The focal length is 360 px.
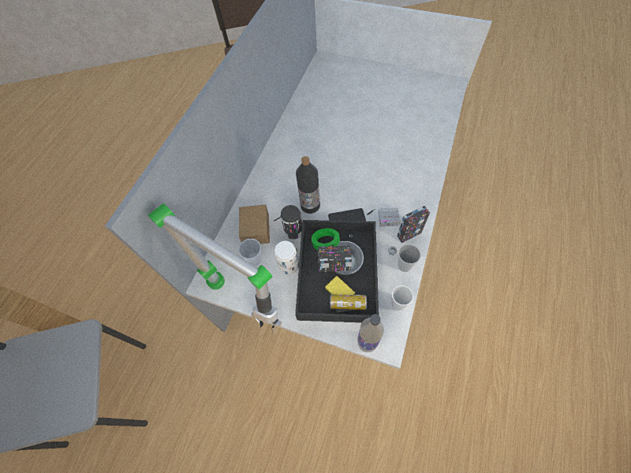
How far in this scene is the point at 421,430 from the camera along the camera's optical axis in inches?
67.47

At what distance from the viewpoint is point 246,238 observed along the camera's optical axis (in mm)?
1487

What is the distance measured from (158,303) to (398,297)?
140.0cm

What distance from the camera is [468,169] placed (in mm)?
2423

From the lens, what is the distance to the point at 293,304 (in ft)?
4.623

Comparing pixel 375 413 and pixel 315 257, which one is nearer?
pixel 315 257

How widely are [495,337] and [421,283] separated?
18.08 inches

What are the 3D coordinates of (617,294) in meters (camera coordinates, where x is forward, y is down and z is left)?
(1.976, 0.315, -1.643)

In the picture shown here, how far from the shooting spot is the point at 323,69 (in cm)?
205.3

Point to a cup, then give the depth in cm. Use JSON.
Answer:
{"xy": [251, 251], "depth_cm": 150.6}

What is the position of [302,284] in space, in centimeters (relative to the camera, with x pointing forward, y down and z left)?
(144.4, 18.9, 5.2)

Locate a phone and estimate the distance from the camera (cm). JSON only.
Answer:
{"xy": [348, 215], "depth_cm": 157.9}

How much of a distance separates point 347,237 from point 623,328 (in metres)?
1.581

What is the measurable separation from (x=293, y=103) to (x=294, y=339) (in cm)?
125.8

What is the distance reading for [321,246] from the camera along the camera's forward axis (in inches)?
56.14

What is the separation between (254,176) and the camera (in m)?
1.717

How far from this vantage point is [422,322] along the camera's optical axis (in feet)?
6.417

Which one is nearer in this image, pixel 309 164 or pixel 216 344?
pixel 309 164

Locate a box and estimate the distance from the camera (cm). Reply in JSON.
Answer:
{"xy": [412, 224], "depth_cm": 139.6}

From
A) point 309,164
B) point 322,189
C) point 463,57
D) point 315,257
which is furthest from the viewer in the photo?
point 463,57
